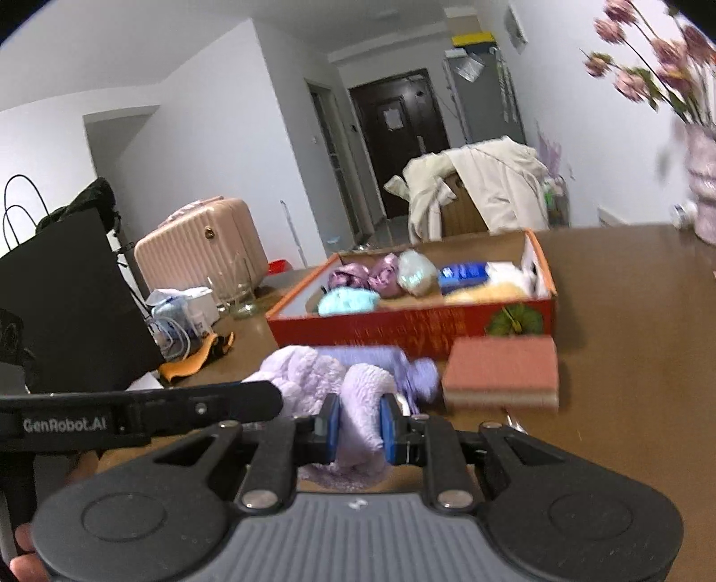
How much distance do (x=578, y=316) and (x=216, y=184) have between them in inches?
130.38

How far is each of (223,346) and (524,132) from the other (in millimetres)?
3011

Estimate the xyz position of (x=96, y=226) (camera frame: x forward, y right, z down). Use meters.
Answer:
(0.405, -0.433, -0.160)

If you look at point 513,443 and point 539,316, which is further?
point 539,316

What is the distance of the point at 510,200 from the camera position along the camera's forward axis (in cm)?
100.6

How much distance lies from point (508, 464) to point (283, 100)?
10.526 ft

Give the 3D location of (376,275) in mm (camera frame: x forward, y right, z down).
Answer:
(519, 26, -75)

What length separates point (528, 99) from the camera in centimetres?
180.8

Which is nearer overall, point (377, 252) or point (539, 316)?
point (539, 316)

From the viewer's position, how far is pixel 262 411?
128 mm

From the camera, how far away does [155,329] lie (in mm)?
635

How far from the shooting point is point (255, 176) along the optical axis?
2.741m

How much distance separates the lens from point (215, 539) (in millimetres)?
42

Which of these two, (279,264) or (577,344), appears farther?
(279,264)

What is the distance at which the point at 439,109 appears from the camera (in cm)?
379.2

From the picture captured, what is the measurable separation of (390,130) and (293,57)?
1895mm

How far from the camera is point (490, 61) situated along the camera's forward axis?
6.736 feet

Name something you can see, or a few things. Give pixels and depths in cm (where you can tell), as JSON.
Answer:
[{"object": "box", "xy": [416, 327], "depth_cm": 32.7}, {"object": "glass", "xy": [240, 291]}, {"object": "black bag", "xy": [58, 296]}, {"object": "lilac cloth", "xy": [363, 403], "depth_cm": 14.4}, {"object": "red-brown sponge block", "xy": [504, 372], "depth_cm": 25.6}]
